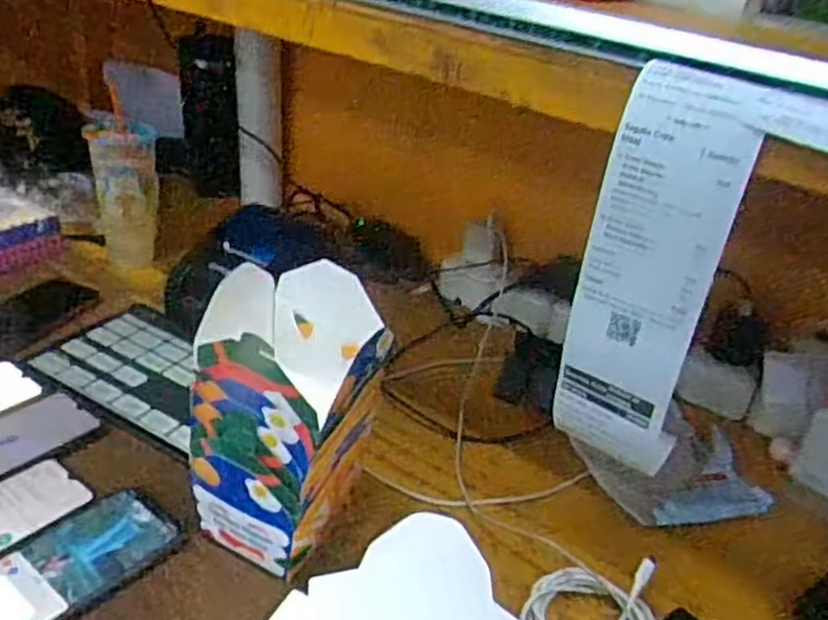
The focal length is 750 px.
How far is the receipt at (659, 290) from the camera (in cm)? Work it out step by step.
Edges: (709, 72), (597, 448)
Actual size: about 26.3 cm
Apparent size = sqrt((709 - 597)^2 + (448 - 72)^2) = 392 px
Depth = focal length * actual size / apparent size = 750 * 26.3 / 392 = 50.3 cm
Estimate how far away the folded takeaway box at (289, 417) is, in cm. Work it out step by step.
Edges: (329, 260), (248, 561)
Actual size: about 23.3 cm
Apparent size = sqrt((329 - 248)^2 + (561 - 260)^2) = 312 px
Depth = focal length * actual size / apparent size = 750 * 23.3 / 312 = 56.0 cm
